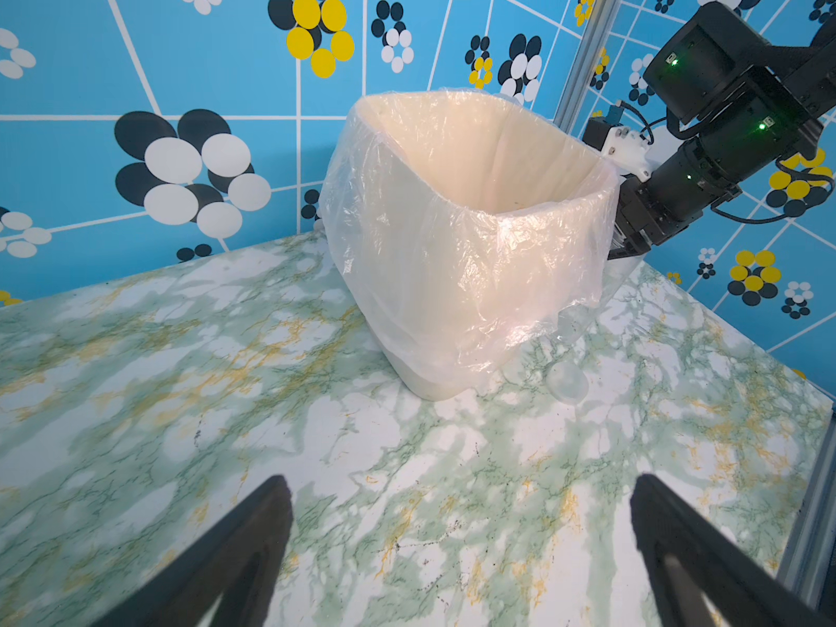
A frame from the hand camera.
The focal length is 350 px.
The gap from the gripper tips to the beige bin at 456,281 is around 15.6 centimeters.
